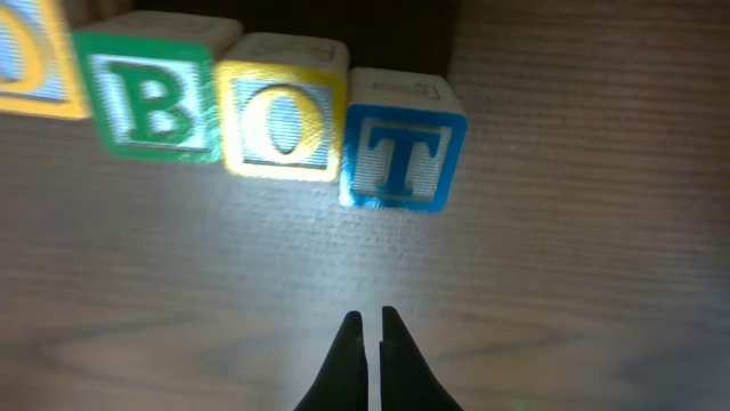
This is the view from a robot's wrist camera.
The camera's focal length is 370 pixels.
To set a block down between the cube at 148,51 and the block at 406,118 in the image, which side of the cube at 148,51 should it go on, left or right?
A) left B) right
B
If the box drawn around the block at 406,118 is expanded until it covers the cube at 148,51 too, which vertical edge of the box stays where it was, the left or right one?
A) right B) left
A
